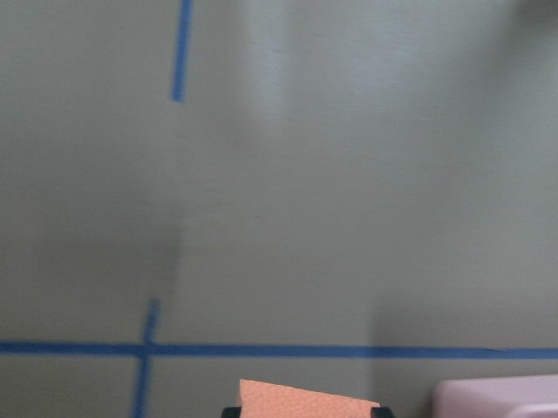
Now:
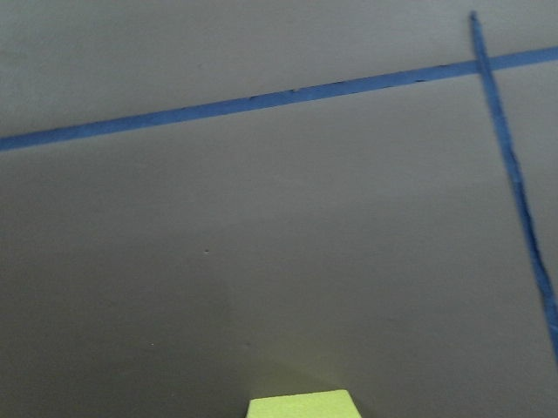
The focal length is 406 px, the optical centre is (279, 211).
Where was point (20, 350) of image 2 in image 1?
out of view
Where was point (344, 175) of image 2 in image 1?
out of view
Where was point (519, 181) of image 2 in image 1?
out of view
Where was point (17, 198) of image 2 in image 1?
out of view
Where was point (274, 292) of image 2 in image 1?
out of view
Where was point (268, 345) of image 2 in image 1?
out of view
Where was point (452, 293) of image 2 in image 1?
out of view
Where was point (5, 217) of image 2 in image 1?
out of view
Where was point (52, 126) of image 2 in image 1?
out of view
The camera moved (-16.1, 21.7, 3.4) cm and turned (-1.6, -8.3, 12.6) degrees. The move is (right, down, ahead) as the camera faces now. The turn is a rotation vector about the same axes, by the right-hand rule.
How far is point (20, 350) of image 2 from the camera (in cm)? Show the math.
Same point in image 1: out of view, so can't triangulate
Depth by eye ≈ 25.8 cm
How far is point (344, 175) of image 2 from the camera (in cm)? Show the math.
Same point in image 1: out of view, so can't triangulate
Depth by eye ≈ 27.4 cm
